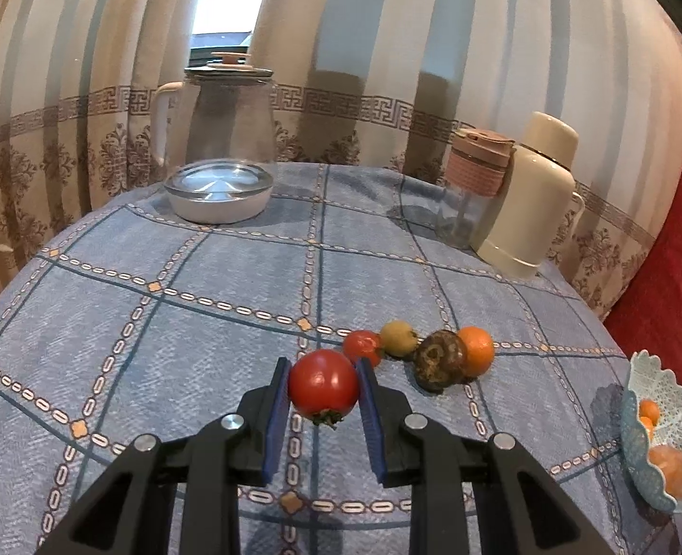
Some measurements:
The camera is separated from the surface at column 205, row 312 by 20.3 centimetres.
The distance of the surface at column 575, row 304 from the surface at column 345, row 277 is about 39.0 centimetres.
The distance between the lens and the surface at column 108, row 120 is 33.1 centimetres.
